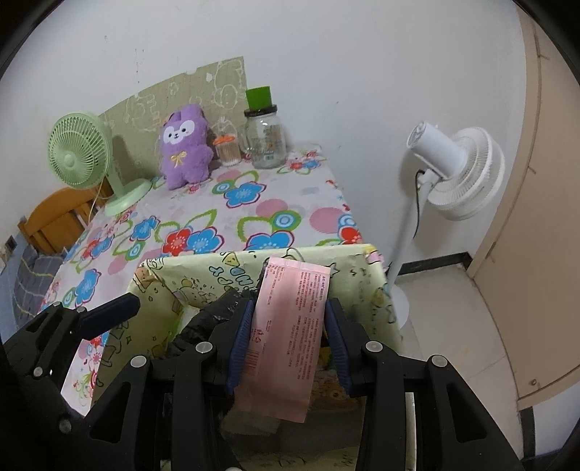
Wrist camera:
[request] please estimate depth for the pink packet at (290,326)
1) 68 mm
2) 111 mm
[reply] 2
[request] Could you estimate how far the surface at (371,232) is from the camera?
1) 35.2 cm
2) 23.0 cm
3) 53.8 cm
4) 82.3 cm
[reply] 4
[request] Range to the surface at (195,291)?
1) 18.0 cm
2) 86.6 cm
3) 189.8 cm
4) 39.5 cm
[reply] 1
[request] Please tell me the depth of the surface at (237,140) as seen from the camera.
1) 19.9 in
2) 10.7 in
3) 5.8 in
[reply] 1
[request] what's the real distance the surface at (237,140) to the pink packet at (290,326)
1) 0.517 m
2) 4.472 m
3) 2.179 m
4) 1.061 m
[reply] 1
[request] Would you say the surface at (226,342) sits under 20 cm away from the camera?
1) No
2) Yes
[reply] 2
